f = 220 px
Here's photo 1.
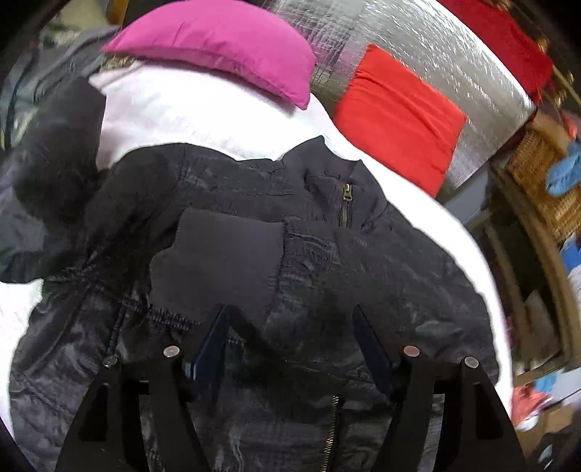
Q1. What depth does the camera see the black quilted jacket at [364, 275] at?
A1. 16.8 centimetres

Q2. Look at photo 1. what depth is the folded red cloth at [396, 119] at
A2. 47.1 centimetres

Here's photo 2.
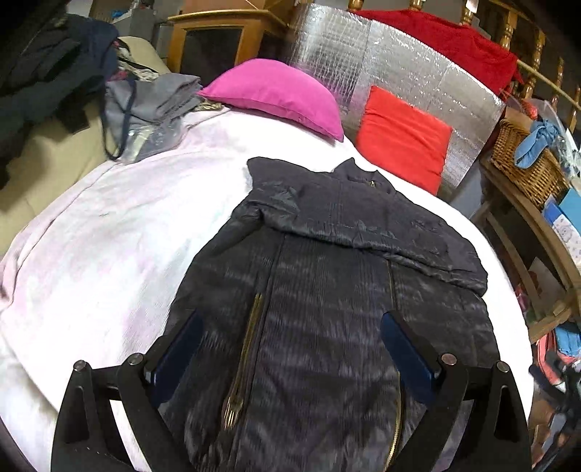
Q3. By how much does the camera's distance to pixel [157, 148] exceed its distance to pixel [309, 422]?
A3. 28.2 centimetres

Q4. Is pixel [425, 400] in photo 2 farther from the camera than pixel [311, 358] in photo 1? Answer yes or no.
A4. No

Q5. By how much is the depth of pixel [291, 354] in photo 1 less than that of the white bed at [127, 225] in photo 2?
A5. 14.8 centimetres

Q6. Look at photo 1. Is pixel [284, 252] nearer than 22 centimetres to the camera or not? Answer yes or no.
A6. Yes

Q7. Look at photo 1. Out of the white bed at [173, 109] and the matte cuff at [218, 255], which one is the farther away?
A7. The white bed

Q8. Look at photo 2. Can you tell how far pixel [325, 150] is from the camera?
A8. 52.8 centimetres

